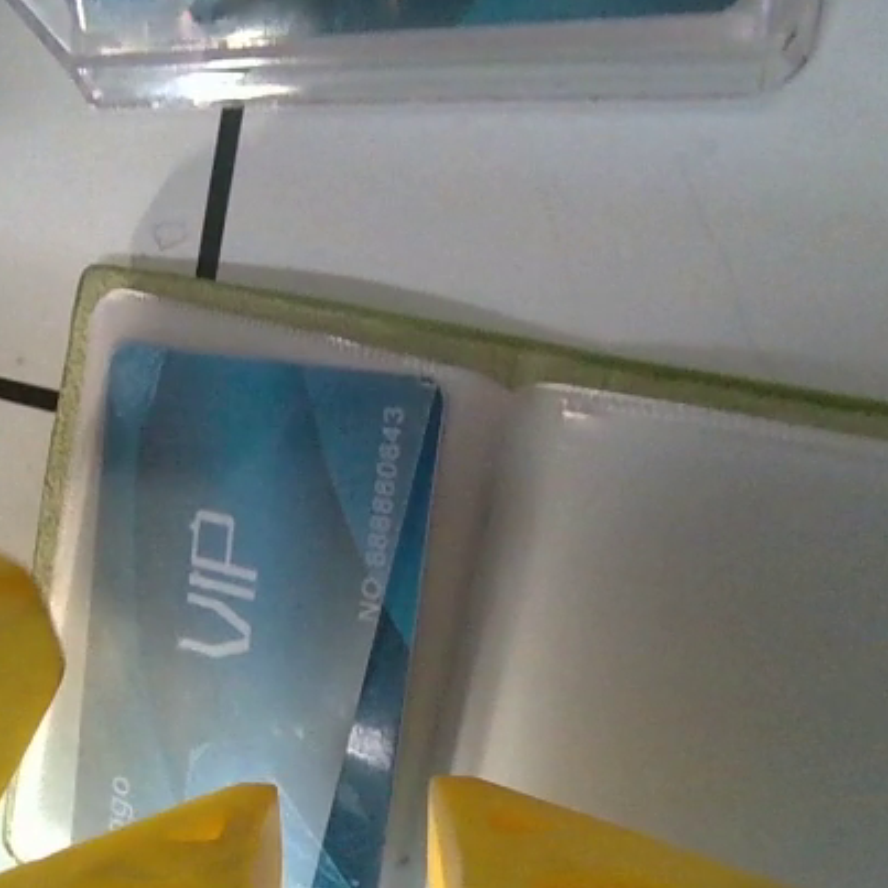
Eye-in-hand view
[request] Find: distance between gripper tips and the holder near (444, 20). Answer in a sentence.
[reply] The holder near (444, 20) lies roughly 9.5 cm from the fingertips.
